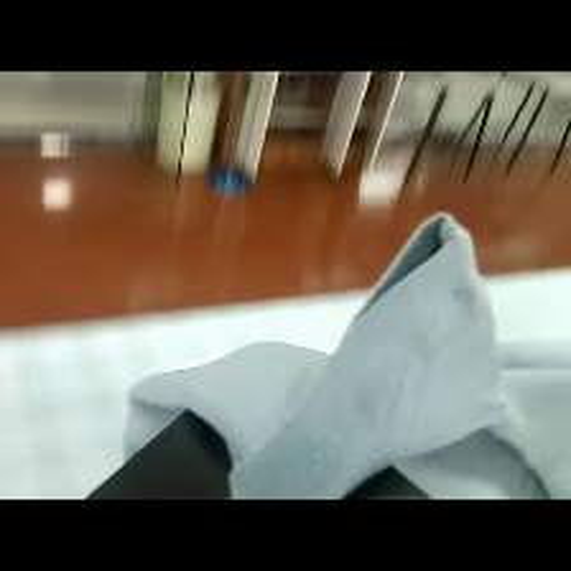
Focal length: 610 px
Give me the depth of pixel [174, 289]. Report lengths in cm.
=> 104 centimeters.
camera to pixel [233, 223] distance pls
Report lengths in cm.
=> 124 centimeters.
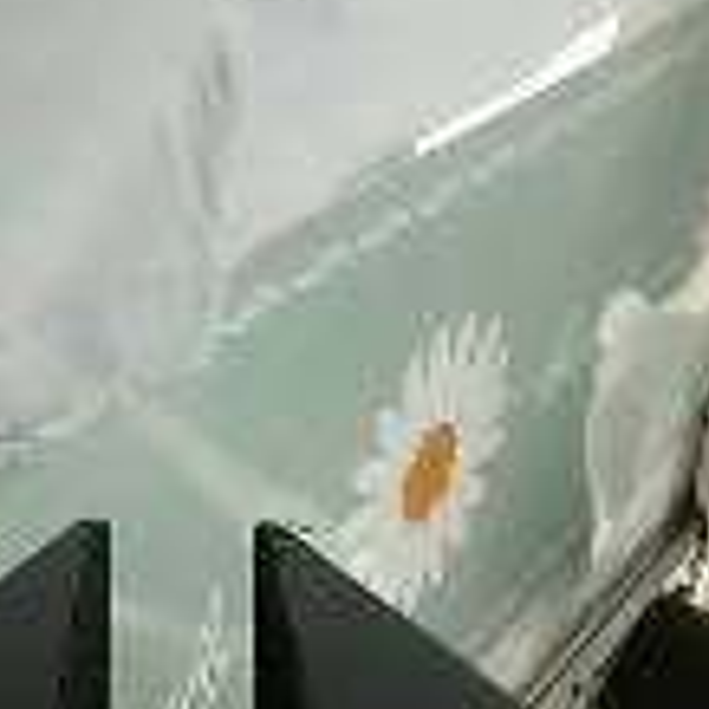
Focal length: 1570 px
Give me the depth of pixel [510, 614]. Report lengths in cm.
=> 69 centimeters.
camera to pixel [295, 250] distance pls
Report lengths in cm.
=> 43 centimeters.
